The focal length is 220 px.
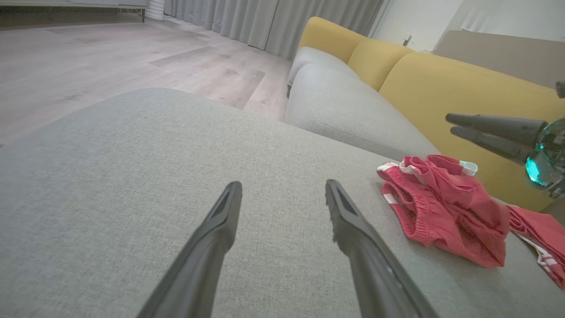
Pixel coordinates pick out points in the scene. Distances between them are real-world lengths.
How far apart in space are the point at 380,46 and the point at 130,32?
225.7 cm

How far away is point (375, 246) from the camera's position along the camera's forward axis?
0.222 ft

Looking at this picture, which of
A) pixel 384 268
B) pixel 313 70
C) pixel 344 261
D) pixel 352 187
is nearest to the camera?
pixel 384 268

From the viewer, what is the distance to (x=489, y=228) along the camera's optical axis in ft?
0.80

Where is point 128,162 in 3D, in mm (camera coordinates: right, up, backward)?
(-167, 7, -231)

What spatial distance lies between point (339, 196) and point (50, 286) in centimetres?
19.6

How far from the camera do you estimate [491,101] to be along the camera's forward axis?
0.72 m

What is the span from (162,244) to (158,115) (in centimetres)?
22.6

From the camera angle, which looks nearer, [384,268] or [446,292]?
[384,268]

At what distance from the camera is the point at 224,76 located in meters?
1.76

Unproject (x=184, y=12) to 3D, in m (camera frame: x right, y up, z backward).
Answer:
(-1.515, 2.414, -3.253)

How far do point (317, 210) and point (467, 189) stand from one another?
0.18 meters

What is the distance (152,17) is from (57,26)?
1.45 metres

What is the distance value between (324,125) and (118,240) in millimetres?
595

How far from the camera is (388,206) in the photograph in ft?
1.01

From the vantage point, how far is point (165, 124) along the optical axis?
0.31m

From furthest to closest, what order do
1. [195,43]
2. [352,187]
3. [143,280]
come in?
1. [195,43]
2. [352,187]
3. [143,280]

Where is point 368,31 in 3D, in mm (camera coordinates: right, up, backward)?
(1339, 2127, -3290)

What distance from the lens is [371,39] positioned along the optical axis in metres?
2.28

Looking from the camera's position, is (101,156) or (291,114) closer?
(101,156)

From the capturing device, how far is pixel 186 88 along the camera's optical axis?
1.35 metres

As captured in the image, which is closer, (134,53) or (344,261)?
(344,261)

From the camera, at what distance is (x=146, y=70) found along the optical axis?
1.36 metres
